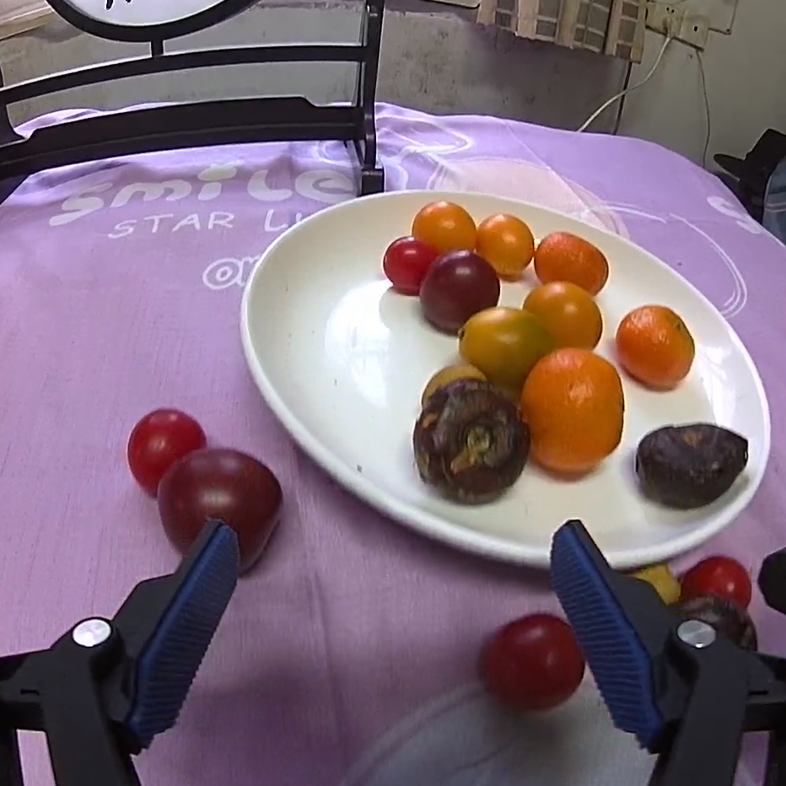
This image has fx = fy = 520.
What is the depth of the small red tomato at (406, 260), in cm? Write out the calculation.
Physical span ~ 2.8 cm
Edge pixels: (393, 287), (418, 240)
Apparent span = sqrt((418 - 393)**2 + (287 - 240)**2) = 53 px
Distance = focal length * physical span / apparent span = 520 * 2.8 / 53 = 27.5 cm
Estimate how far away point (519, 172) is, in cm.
41.0
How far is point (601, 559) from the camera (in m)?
0.10
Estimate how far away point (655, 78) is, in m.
0.92
